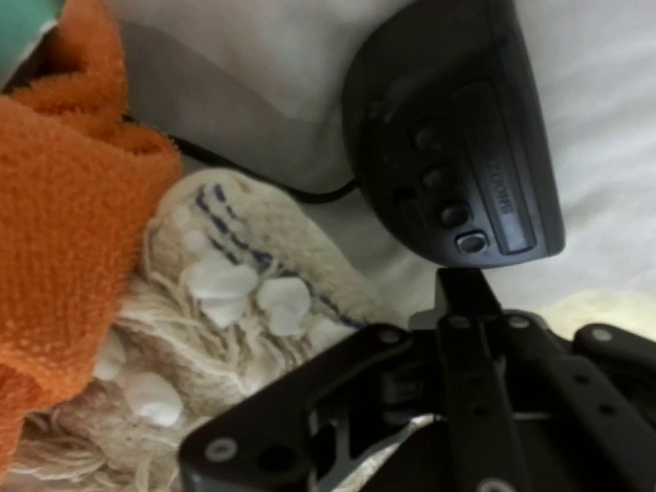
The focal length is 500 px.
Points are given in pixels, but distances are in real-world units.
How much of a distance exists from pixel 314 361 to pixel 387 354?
0.054 feet

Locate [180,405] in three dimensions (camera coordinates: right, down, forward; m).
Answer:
(-0.037, 0.040, 0.129)

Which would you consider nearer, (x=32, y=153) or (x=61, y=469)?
(x=32, y=153)

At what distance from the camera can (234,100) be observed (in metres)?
0.17

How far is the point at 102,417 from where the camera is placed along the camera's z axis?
0.434ft

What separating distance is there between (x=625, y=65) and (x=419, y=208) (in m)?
0.09

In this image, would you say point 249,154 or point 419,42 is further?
point 249,154

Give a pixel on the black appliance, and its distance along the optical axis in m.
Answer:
(443,129), 0.145 m

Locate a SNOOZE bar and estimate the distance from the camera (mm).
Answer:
(501, 184), 155 mm

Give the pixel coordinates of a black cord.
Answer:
(313, 198)

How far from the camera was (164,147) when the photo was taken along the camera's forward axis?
148 mm

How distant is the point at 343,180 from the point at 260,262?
80 mm

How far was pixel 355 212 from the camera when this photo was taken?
199 millimetres

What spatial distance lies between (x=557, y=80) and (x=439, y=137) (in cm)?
5.8

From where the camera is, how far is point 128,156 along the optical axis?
0.12 meters

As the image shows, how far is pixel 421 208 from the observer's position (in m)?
0.16

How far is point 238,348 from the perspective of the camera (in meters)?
0.12

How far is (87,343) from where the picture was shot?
4.18 inches

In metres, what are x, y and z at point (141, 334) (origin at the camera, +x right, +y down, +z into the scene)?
(-0.044, 0.021, 0.123)

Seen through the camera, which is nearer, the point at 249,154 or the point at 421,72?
the point at 421,72

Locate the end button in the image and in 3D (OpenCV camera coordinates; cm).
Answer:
(472, 242), at (5.0, -0.1, 17.1)
